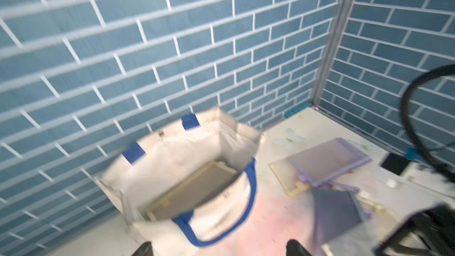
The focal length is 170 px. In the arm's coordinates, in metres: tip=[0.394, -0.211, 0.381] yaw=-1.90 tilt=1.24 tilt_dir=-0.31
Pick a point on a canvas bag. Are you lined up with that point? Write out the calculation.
Canvas bag: at (165, 150)
Spot straight below the gripper: below the picture
Offset right in the picture ≈ -0.152 m
Offset up in the picture ≈ 0.264 m
Picture right, in the arm's axes = (cos(yaw), sin(yaw)) = (cos(-1.90), sin(-1.90)) = (-0.323, -0.946)
Picture up, in the arm's axes = (-sin(yaw), cos(yaw)) = (0.946, -0.323)
Move = offset right × picture right + offset up × picture up = -0.152 × (-0.323, -0.946) + 0.264 × (0.946, -0.323) = (0.299, 0.059) m
Goal = tip + move = (0.394, -0.211) + (0.299, 0.059) = (0.693, -0.152) m
Distance to move = √(0.299² + 0.059²) = 0.305 m
Lined up (within 0.02 m)? 0.305 ≥ 0.02, so no
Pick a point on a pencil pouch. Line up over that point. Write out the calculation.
Pencil pouch: at (196, 184)
Spot straight below the gripper: below the picture
Offset right in the picture ≈ -0.087 m
Offset up in the picture ≈ 0.239 m
Picture right, in the arm's axes = (cos(yaw), sin(yaw)) = (cos(-1.90), sin(-1.90)) = (-0.323, -0.946)
Picture up, in the arm's axes = (-sin(yaw), cos(yaw)) = (0.946, -0.323)
Move = offset right × picture right + offset up × picture up = -0.087 × (-0.323, -0.946) + 0.239 × (0.946, -0.323) = (0.254, 0.005) m
Goal = tip + move = (0.394, -0.211) + (0.254, 0.005) = (0.648, -0.206) m
Distance to move = √(0.254² + 0.005²) = 0.254 m
Lined up before the move (within 0.02 m)? 0.254 ≥ 0.02, so no
